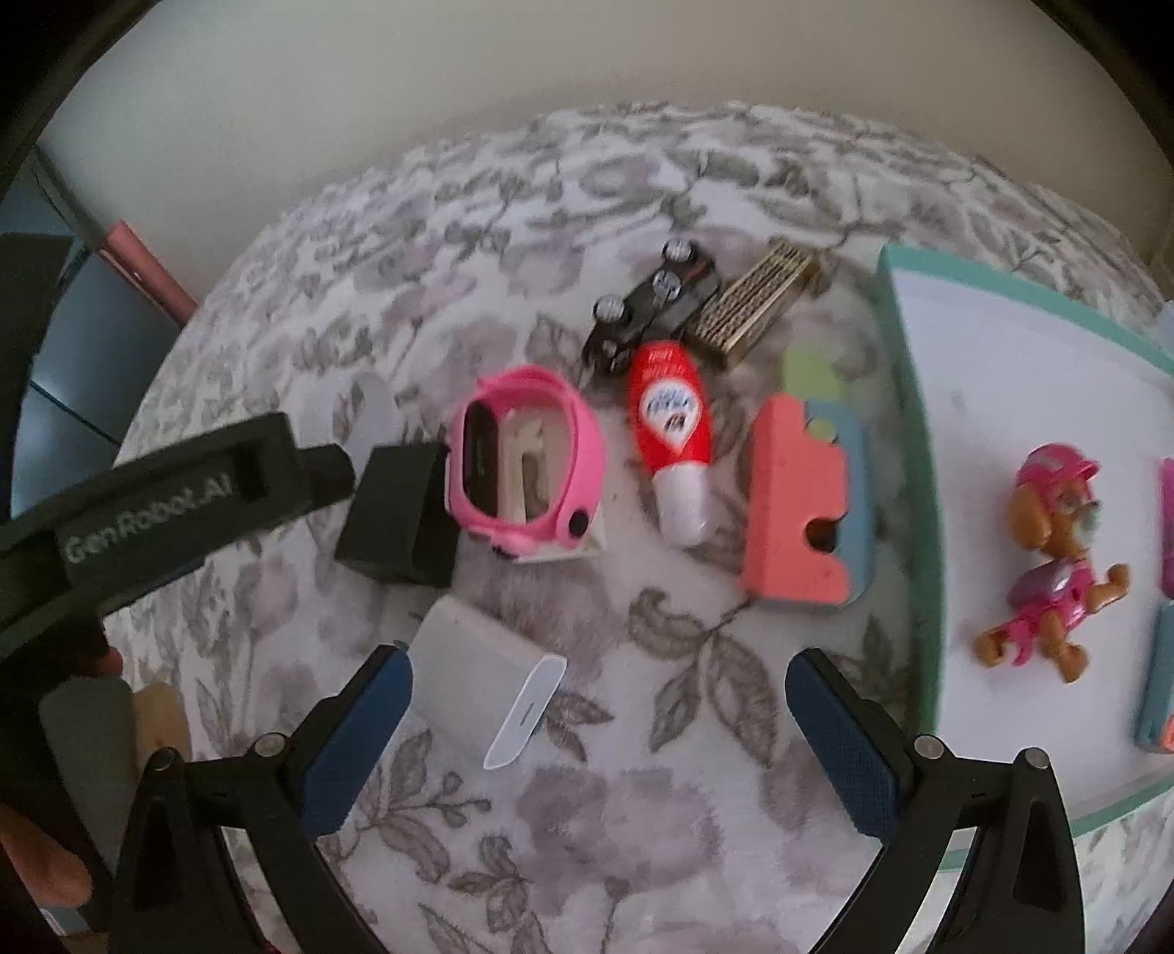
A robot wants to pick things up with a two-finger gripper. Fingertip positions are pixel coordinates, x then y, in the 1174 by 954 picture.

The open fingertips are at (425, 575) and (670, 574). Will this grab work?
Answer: No

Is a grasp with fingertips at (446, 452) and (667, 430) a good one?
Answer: Yes

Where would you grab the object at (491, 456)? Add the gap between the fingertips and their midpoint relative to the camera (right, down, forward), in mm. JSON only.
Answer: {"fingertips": [[456, 556], [623, 420]], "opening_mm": 75, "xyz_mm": [-19, -10, 153]}

